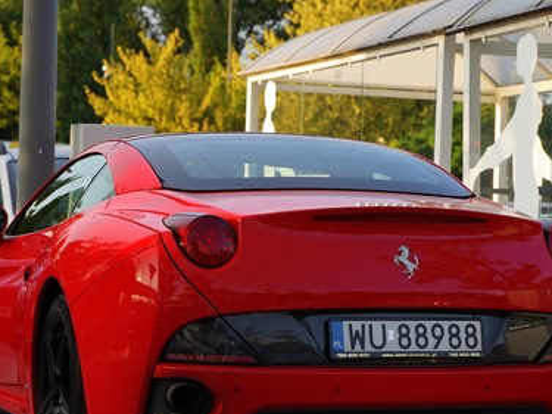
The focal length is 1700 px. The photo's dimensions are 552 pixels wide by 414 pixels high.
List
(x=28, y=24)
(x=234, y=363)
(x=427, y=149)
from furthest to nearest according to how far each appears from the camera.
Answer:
(x=427, y=149) → (x=28, y=24) → (x=234, y=363)

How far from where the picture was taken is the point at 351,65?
19.8 meters

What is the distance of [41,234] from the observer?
6.98 m

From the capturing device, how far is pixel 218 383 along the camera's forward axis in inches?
215

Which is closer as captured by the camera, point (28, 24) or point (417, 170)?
point (417, 170)

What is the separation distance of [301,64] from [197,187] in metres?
14.4

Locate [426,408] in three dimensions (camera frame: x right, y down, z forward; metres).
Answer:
(0.50, 0.67, 5.65)

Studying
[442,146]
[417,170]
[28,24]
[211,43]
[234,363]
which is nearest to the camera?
[234,363]

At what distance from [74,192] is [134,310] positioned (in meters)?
1.57

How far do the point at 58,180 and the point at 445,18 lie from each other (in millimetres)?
9015

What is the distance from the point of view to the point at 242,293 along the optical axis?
5487 millimetres

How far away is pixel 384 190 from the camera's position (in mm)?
6350

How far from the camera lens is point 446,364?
18.6ft

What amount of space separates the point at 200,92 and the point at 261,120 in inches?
1430

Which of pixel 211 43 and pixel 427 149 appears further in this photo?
pixel 211 43

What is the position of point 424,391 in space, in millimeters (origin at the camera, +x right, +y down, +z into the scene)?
(490, 607, 5608)

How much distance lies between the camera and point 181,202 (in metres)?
5.94

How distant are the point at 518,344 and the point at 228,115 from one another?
5153 centimetres

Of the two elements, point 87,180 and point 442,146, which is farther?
point 442,146

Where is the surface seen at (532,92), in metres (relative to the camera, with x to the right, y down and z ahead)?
(2.22, -1.00, 14.81)

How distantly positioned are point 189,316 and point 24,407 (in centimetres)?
168

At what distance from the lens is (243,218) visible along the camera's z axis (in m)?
5.62

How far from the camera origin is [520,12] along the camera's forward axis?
14102 millimetres
